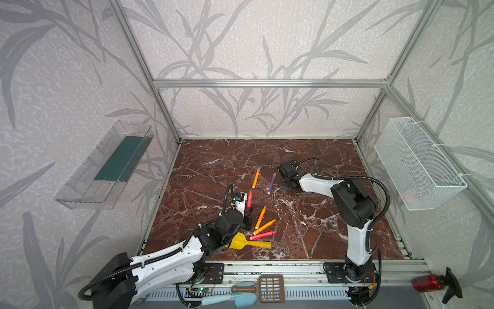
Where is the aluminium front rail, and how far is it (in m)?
(409, 281), 0.740 m
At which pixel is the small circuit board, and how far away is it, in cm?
(203, 289), 71.8 cm
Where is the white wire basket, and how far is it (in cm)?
(418, 183), 78.5 cm
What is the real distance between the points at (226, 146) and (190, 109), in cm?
30.2
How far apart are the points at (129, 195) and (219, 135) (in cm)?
61.4
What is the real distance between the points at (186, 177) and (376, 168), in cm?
109.7
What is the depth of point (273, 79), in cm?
97.2
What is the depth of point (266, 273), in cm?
76.8
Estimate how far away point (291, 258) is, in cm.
79.3
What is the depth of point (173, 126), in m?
1.17
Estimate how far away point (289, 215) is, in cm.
91.5
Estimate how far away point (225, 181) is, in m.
1.03
